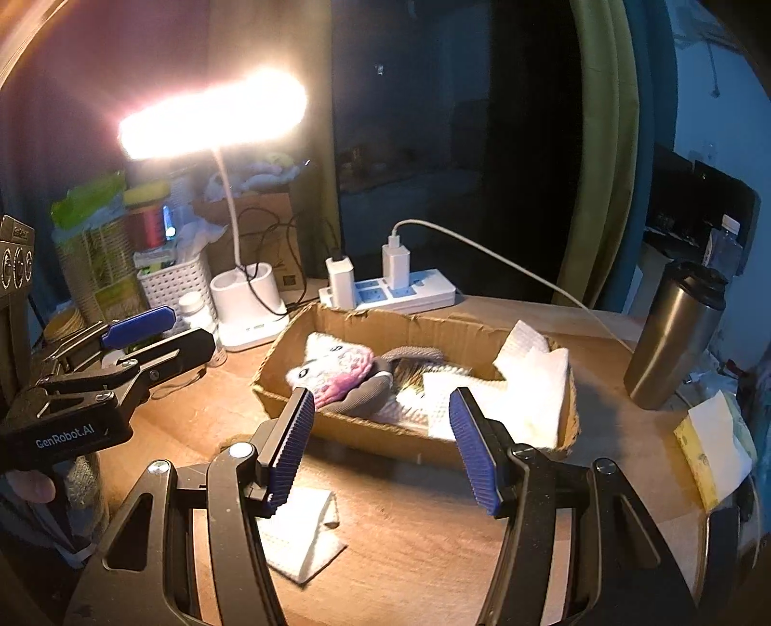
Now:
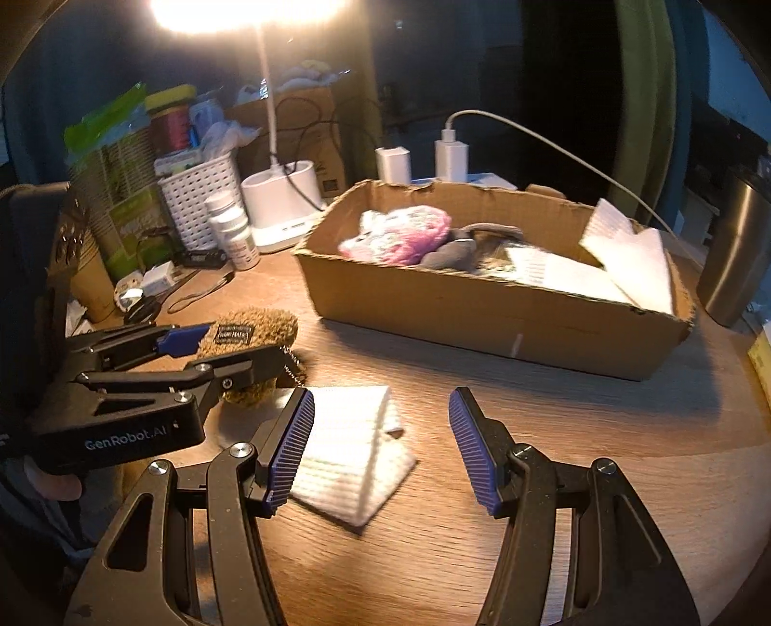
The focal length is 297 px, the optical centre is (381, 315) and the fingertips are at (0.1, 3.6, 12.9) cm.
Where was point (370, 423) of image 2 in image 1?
[316, 517]
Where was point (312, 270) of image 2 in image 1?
[264, 399]
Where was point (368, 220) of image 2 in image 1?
[313, 341]
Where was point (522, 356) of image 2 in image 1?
[426, 464]
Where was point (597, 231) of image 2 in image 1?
[512, 351]
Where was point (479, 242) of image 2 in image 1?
[400, 369]
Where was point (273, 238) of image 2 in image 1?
[238, 338]
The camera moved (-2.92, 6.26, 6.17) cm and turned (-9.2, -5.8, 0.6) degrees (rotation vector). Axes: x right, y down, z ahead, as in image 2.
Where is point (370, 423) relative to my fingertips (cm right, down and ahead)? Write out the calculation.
Same point in image 1: (316, 517)
Lens distortion: too large to triangulate
Estimated depth ≈ 15.4 cm
Right of the camera ≈ -0.6 cm
Down from the camera ≈ 5.9 cm
From the fingertips = (right, down, depth) - fingertips = (-0.6, 5.9, 15.4) - (0.1, 3.6, 12.9) = (-0.7, 2.3, 2.5) cm
Would the fingertips close on that exact spot? no
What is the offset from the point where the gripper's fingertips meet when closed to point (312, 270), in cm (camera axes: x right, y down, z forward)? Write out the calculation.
Same point in image 1: (264, 399)
Lens distortion: too large to triangulate
Estimated depth ≈ 18.3 cm
Right of the camera ≈ -4.4 cm
Down from the camera ≈ -2.8 cm
From the fingertips = (right, down, depth) - fingertips = (-4.4, -2.8, 18.3) - (0.1, 3.6, 12.9) = (-4.5, -6.4, 5.4) cm
Would the fingertips close on that exact spot? no
